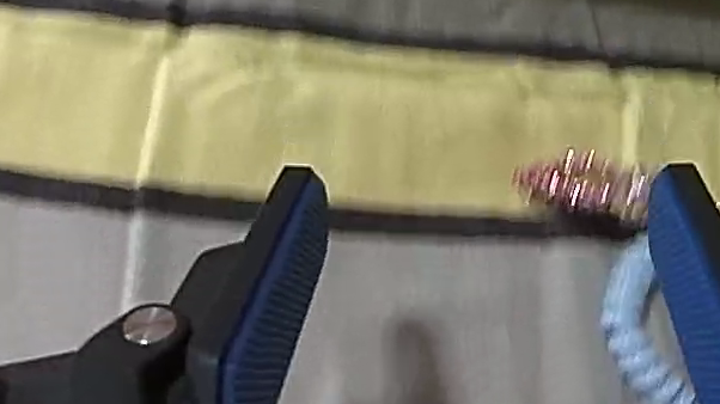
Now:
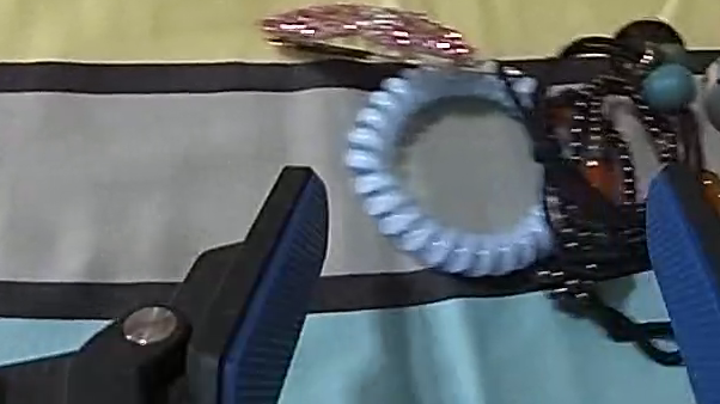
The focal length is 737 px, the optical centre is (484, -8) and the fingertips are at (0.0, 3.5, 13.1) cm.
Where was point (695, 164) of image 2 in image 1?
out of view
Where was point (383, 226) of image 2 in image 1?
[634, 383]
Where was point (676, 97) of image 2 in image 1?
out of view
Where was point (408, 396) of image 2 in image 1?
out of view
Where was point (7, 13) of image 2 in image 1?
[247, 142]
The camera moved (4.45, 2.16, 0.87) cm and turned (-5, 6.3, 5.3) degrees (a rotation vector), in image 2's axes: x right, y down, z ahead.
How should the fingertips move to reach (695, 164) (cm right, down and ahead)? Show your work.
Same point in image 1: out of view, so can't triangulate
Depth: about 17.3 cm
Right of the camera: about 5.2 cm
Down from the camera: about 4.2 cm
Offset = (right, down, depth) - fingertips = (5.2, 4.2, 17.3) - (0.0, 3.5, 13.1) = (5.2, 0.7, 4.2) cm
Between the fingers? no
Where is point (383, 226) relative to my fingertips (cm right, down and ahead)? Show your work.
Same point in image 1: (634, 383)
Lens distortion: too large to triangulate
Depth: about 14.6 cm
Right of the camera: about -2.1 cm
Down from the camera: about 4.8 cm
Offset = (right, down, depth) - fingertips = (-2.1, 4.8, 14.6) - (0.0, 3.5, 13.1) = (-2.1, 1.3, 1.5) cm
Between the fingers? maybe
